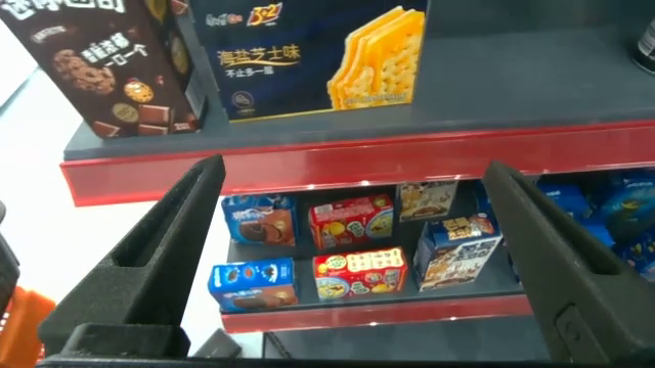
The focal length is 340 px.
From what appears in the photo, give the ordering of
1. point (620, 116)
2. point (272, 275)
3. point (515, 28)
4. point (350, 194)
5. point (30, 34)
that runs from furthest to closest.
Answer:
point (350, 194) → point (272, 275) → point (515, 28) → point (620, 116) → point (30, 34)

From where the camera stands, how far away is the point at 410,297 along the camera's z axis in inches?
21.72

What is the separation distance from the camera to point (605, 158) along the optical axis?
0.868 feet

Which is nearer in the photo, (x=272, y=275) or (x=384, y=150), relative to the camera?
(x=384, y=150)

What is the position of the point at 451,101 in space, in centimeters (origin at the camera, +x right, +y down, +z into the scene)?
(10.1, -7.0, 27.1)

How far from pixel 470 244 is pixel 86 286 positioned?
0.47 metres

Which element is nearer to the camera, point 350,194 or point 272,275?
point 272,275

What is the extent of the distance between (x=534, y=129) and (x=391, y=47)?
128 mm

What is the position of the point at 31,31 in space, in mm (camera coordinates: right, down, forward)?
(-177, -93, 198)

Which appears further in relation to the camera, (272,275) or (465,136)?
(272,275)

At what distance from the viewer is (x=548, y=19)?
0.35m

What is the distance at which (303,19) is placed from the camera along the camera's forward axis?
21.5cm

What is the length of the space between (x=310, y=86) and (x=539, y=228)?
0.20 metres

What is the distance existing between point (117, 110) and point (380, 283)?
429 millimetres

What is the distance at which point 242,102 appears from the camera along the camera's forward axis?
10.20 inches

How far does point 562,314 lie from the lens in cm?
8.3

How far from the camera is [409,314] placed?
22.07 inches

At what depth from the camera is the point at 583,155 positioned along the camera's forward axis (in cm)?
26.4

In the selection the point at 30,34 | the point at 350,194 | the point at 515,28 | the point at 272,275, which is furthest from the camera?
the point at 350,194

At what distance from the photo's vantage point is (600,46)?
31.8cm

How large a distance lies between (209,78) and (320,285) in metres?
0.35

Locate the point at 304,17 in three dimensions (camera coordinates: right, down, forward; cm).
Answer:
(-1.5, -10.9, 21.4)

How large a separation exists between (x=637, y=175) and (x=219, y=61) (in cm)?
67.1
